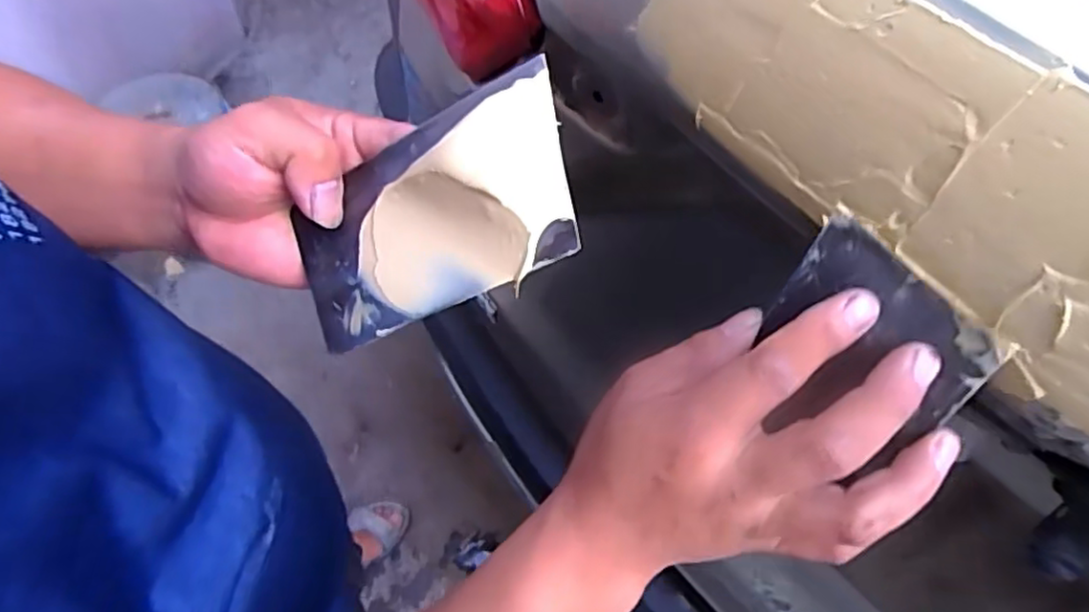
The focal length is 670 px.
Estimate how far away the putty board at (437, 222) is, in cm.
26.9
